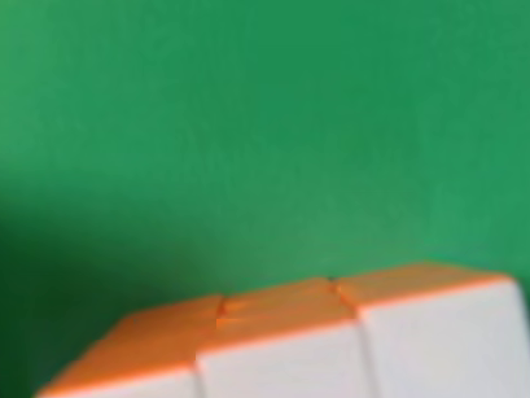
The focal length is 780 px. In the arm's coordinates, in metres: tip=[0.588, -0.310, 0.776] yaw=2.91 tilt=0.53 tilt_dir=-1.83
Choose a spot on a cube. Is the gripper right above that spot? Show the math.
Cube: pixel (323, 372)
Where the gripper would land: (285, 337)
Error right in the image ≈ 0.003 m
Error up in the image ≈ -0.001 m
Image right, in the arm's axes = (cos(yaw), sin(yaw)) = (cos(2.91), sin(2.91)) = (-0.973, 0.230)
Image up, in the arm's axes = (-sin(yaw), cos(yaw)) = (-0.230, -0.973)
Move = error right · image right + error up · image up = 0.003 · (-0.973, 0.230) + (-0.001) · (-0.230, -0.973) = (-0.003, 0.002) m
Goal = tip + move = (0.588, -0.310) + (-0.003, 0.002) = (0.585, -0.308) m
Distance to move = √((-0.003)² + 0.002²) = 0.004 m
Lined up (within 0.02 m)? 0.004 < 0.02, so yes
